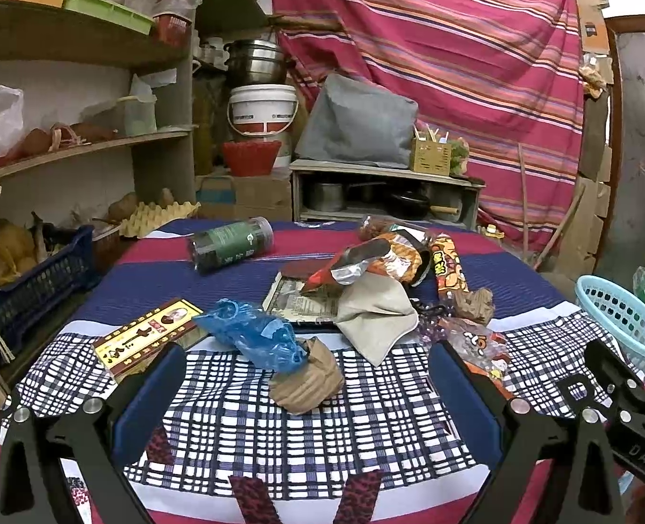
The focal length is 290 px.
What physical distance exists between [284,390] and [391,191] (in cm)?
108.9

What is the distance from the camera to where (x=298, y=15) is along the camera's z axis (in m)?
1.086

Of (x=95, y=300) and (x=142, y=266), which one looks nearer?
(x=95, y=300)

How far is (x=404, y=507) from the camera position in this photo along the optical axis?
13.3cm

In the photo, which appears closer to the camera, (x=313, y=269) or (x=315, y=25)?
(x=313, y=269)

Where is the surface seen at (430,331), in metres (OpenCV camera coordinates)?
(0.113, 0.072, 0.287)

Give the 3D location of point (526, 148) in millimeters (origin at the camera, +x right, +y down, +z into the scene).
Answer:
(1197, -653, 1322)

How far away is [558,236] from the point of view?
143.2cm

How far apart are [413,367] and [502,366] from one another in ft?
0.282

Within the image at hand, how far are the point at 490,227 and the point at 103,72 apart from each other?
1.736 metres

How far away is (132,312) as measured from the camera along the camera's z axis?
30.0 centimetres

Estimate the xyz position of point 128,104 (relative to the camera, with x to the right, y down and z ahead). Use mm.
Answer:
(-509, -423, 574)

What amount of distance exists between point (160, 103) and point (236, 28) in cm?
69.6

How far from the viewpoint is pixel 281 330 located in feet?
0.667

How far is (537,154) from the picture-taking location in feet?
4.320

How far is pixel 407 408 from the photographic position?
0.694ft

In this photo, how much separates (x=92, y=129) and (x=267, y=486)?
0.754m

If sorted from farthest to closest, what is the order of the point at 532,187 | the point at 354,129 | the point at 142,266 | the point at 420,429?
the point at 532,187
the point at 354,129
the point at 142,266
the point at 420,429

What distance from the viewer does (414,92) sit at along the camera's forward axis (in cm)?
122.1

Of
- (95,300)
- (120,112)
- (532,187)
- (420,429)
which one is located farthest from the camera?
(532,187)

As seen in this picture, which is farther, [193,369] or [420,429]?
[193,369]

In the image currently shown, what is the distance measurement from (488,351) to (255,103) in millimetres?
1197

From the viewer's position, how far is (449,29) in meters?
1.020
